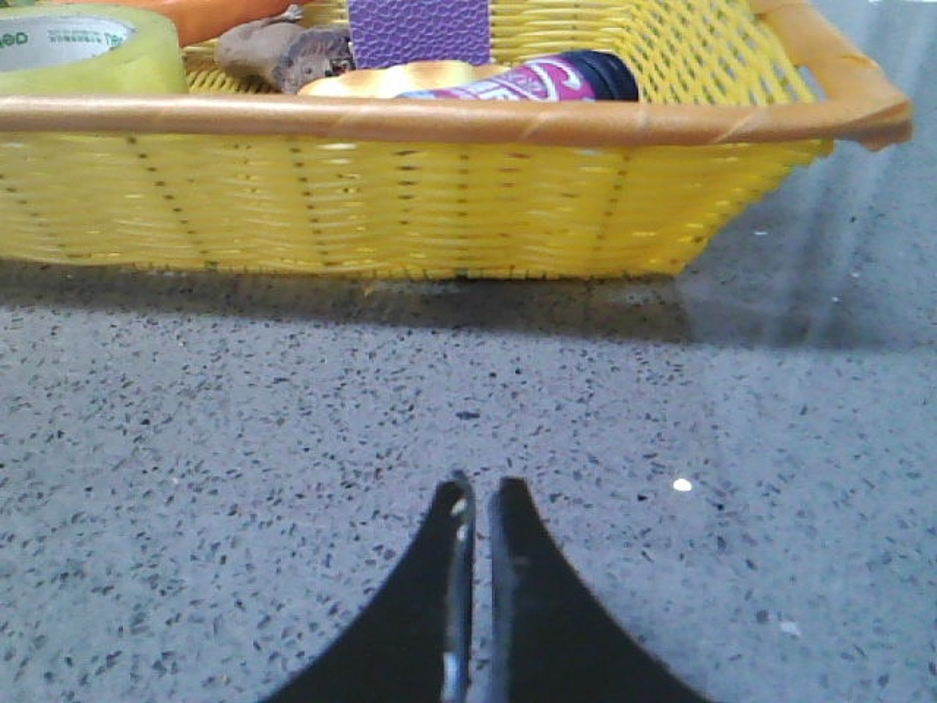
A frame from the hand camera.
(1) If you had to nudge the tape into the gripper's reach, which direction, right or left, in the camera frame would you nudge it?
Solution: right
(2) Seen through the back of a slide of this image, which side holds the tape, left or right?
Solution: right
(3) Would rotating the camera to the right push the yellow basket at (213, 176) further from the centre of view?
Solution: yes
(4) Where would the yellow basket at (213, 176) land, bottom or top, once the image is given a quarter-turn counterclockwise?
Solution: bottom
